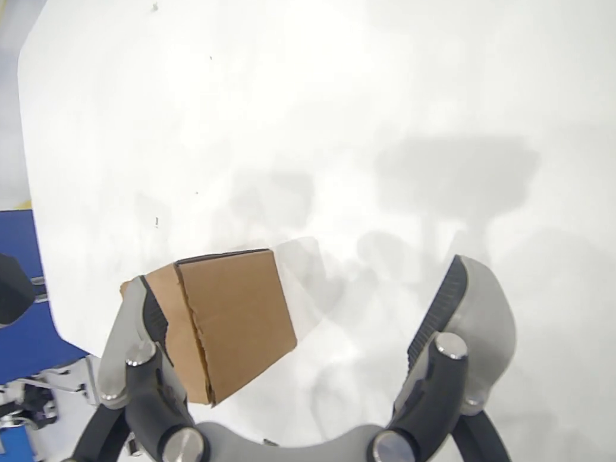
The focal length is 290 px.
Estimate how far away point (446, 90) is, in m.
0.14
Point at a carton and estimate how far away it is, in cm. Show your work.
Location: (237, 314)
Edge pixels: (206, 255), (244, 386)
Size in the image = √((244 − 206)² + (386 − 255)²) = 136 px
Real size ≈ 8.3 cm
Depth = focal length × real size / size in the image = 290 × 8.3 / 136 = 17.7 cm
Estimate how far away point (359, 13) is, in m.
0.16
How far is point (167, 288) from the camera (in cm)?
16.0
